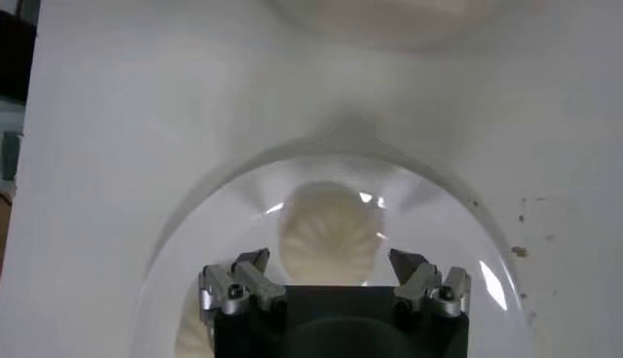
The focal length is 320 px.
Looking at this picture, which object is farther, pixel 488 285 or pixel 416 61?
pixel 416 61

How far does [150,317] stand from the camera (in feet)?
0.839

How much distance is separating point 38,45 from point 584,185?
51.1cm

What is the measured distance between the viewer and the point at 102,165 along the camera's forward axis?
0.277 m

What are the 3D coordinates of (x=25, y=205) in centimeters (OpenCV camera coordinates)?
(-24.9, 2.2, 27.2)

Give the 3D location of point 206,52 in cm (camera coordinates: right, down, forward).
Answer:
(-9.8, -11.6, 28.7)

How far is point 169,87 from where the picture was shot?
28.3 centimetres

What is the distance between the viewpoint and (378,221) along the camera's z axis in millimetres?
274

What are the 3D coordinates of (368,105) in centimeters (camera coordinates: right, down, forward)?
(4.8, -6.8, 28.8)

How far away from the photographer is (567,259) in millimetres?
287

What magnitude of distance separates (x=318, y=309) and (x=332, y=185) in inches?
5.24

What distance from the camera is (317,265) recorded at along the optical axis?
0.887 ft

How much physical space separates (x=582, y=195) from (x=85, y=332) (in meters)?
0.456

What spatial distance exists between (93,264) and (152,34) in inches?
8.23

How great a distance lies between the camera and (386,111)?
288 millimetres

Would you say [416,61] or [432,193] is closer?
[432,193]

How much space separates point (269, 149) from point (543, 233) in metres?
0.260

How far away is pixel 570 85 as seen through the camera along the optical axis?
0.295m

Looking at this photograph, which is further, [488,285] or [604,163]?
[604,163]

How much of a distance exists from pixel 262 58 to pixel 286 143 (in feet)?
0.264

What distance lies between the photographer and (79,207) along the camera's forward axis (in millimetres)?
274
